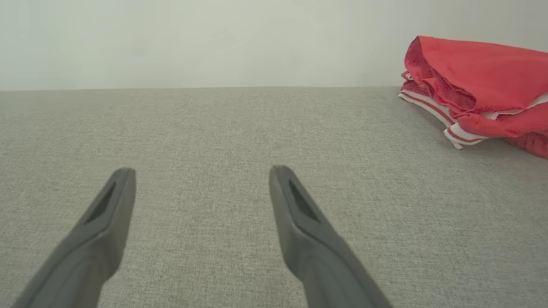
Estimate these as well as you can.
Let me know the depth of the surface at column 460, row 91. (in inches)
Roughly 13.4 in from the viewpoint.

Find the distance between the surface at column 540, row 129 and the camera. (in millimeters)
It's about 308 mm away.

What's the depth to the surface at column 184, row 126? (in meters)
Close to 0.340 m.

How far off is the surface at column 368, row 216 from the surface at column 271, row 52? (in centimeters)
Approximately 42.6 cm.

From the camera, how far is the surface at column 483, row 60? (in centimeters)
Somewhere near 36.9 cm.

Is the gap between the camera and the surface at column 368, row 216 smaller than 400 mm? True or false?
True

